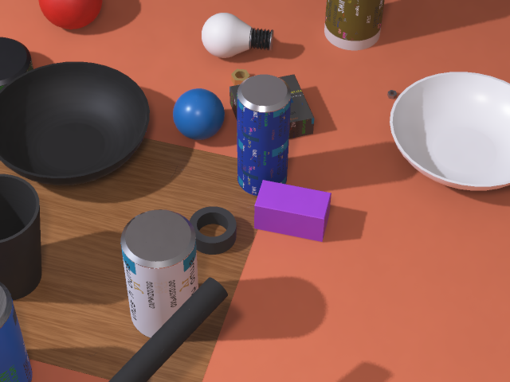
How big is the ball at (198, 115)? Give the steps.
Actual size ≈ 5.5 cm
Opposite edges: (198, 88), (198, 139)
Apparent size = 139 - 88 = 51 px
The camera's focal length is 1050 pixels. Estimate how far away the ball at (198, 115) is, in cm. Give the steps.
Distance = focal length × actual size / apparent size = 1050 × 5.5 / 51 = 113.2 cm
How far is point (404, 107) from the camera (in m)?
1.167
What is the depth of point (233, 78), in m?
1.222
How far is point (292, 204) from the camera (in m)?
1.061
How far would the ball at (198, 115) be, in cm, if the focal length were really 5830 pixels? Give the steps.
Distance = focal length × actual size / apparent size = 5830 × 5.5 / 51 = 628.7 cm
